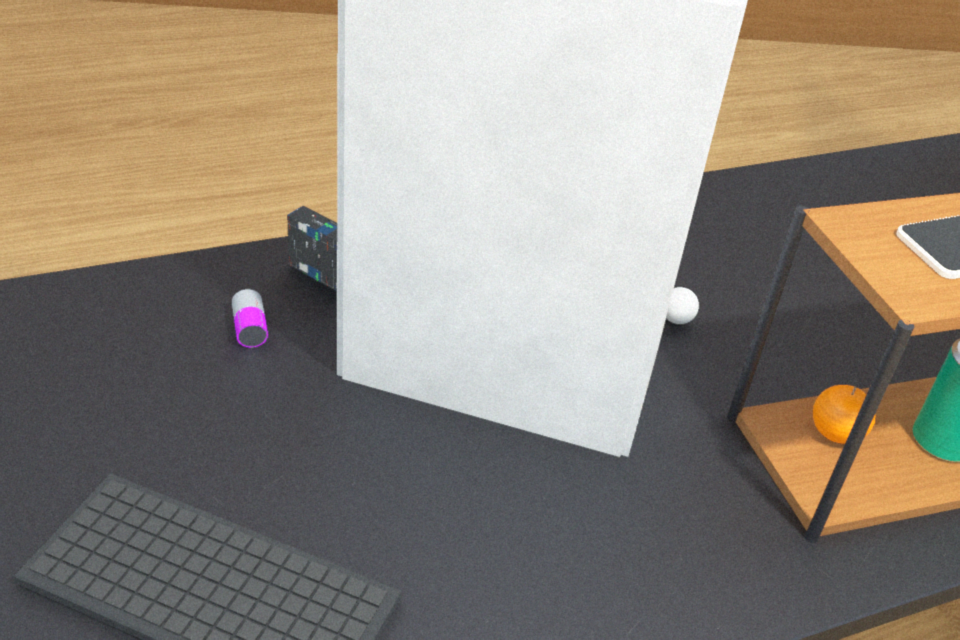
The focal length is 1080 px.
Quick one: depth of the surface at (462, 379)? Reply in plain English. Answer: By my estimate, the surface at (462, 379) is 109.4 cm from the camera.
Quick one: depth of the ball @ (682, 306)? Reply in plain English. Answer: By my estimate, the ball @ (682, 306) is 123.8 cm from the camera.
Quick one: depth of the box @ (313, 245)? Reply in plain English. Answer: By my estimate, the box @ (313, 245) is 124.1 cm from the camera.
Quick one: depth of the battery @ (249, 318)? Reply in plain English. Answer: By my estimate, the battery @ (249, 318) is 115.7 cm from the camera.
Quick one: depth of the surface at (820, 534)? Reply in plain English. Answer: By my estimate, the surface at (820, 534) is 102.3 cm from the camera.
